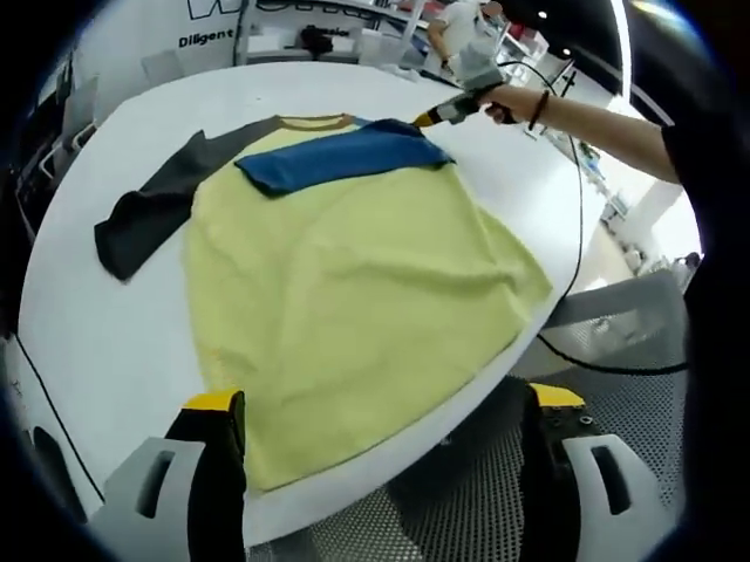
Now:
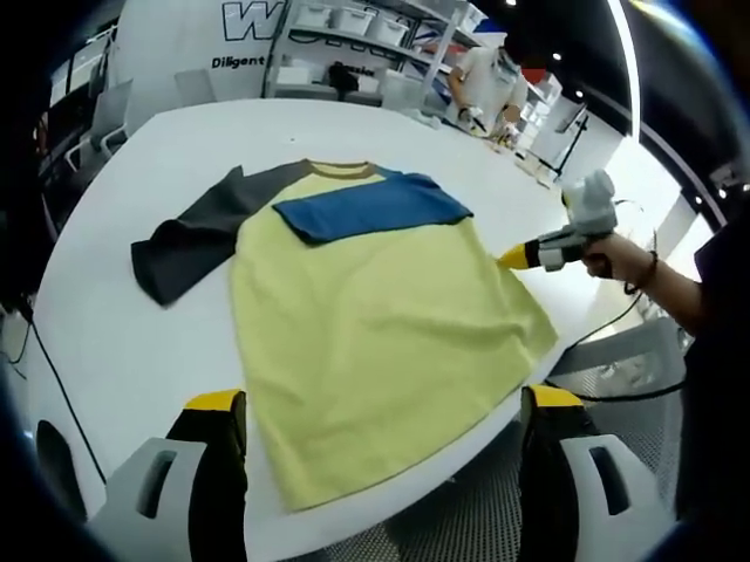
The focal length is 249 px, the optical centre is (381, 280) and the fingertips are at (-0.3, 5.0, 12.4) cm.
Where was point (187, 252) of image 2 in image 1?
[145, 223]
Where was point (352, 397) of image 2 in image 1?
[315, 360]
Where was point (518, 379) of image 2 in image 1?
[509, 336]
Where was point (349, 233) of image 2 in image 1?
[315, 181]
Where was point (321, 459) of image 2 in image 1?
[286, 433]
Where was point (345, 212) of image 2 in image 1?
[311, 161]
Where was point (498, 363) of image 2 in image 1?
[486, 316]
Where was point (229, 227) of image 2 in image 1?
[186, 190]
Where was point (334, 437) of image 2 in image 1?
[298, 407]
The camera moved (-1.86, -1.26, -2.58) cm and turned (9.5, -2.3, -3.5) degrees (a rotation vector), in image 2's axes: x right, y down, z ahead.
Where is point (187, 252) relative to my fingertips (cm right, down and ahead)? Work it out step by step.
Match in image 1: (145, 223)
Lens distortion: too large to triangulate
Depth by eye ≈ 19.0 cm
Right of the camera ≈ -19.2 cm
Down from the camera ≈ -2.8 cm
Offset = (right, down, depth) - fingertips = (-19.2, -2.8, 19.0) - (-0.3, 5.0, 12.4) = (-18.9, -7.8, 6.6) cm
Is that point where the fingertips would close? no
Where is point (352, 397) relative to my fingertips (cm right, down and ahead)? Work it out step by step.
Match in image 1: (315, 360)
Lens distortion: small
With the camera's turn undone = (315, 360) rotated by (-9.5, 2.3, 3.5) degrees = (315, 403)
Parallax in x = 315 - 352 = -37 px
Pixels from centre = 315 - 381 = -66 px
Depth = (focal length · move right - pixels from centre · move ahead) / parallax = (249 · (-1.86) - (-66) · (-2.58)) / (-37) = (-463.14 - 170.28) / (-37) = -633.42 / (-37) = 17.1 cm
Right of the camera ≈ -2.2 cm
Down from the camera ≈ 8.7 cm
Offset = (right, down, depth) - fingertips = (-2.2, 8.7, 17.1) - (-0.3, 5.0, 12.4) = (-1.9, 3.7, 4.7) cm
Is that point where the fingertips would close? no
